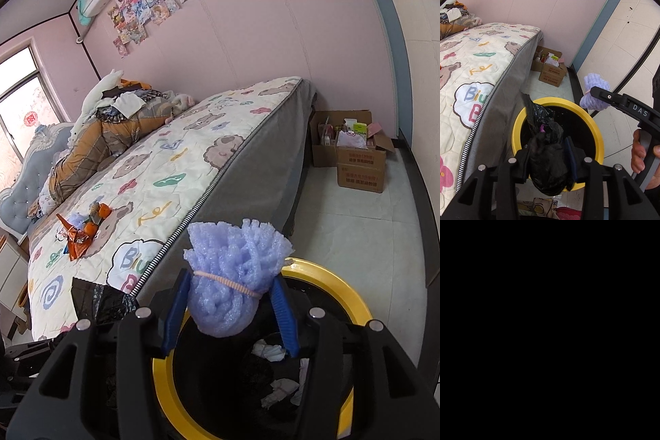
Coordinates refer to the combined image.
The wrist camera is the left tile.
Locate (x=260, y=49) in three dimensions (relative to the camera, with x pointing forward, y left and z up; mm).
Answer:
(1113, -272, 1239)

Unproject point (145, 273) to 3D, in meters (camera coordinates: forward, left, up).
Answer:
(0.337, 0.129, -0.092)

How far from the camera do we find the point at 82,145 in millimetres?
1238

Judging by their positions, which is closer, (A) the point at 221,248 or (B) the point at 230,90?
(A) the point at 221,248

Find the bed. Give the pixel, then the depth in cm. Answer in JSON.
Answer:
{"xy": [175, 176], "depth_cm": 53.4}

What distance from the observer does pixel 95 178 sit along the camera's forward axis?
1.213m

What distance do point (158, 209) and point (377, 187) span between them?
3.635ft

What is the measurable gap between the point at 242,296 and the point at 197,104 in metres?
1.755

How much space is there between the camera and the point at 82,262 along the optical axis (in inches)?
16.59

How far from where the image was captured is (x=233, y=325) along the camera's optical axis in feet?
0.329

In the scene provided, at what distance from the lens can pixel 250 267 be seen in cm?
10.5

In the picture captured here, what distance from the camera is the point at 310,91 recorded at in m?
1.050

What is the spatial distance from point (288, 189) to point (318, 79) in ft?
3.395

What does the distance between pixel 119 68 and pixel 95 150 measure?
1351mm

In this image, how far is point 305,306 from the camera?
0.274 ft

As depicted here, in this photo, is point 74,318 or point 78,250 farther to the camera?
point 78,250

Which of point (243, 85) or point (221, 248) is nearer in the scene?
point (221, 248)

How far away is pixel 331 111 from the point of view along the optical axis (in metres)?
1.210
